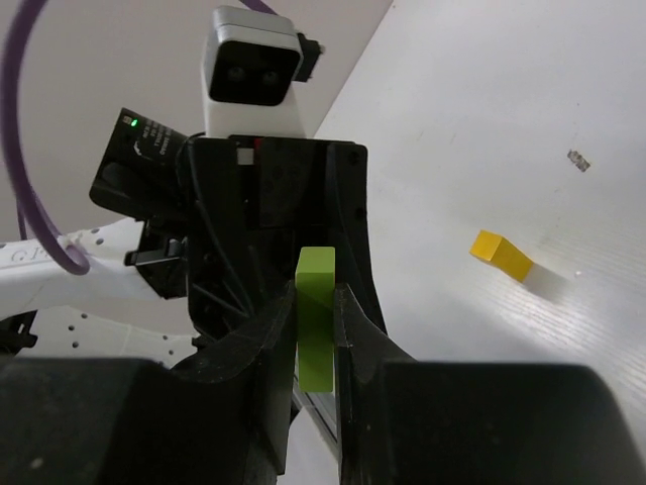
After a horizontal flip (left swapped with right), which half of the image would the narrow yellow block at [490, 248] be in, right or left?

left

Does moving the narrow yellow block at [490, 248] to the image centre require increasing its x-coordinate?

no

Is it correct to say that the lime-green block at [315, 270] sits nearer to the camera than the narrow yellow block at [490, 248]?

yes

